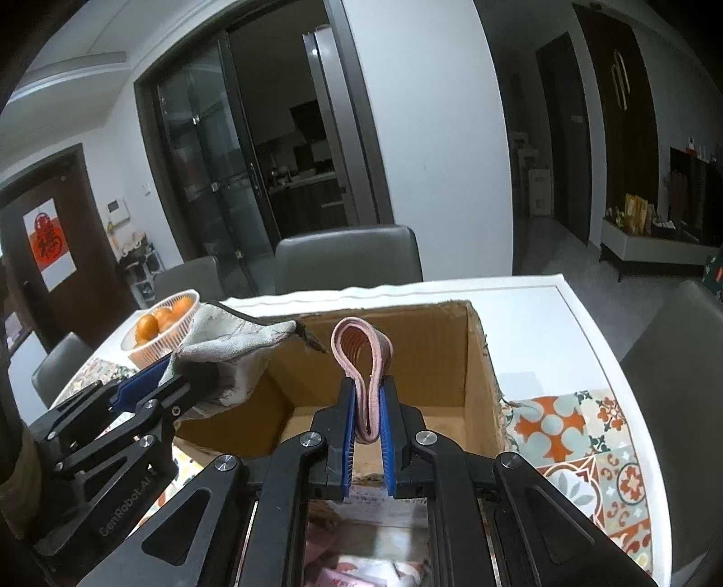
the spot at x=275, y=247/the spot at x=256, y=419 farther from lens: the spot at x=275, y=247
distance from the spot at x=256, y=419 to the spot at x=379, y=187: 120 centimetres
the spot at x=243, y=254 depth from viewpoint: 176 centimetres
farther one between the spot at x=525, y=149 and the spot at x=368, y=311: the spot at x=525, y=149
the spot at x=379, y=187 depth value: 123 centimetres
dist the spot at x=243, y=254 to the spot at x=525, y=149: 334 centimetres
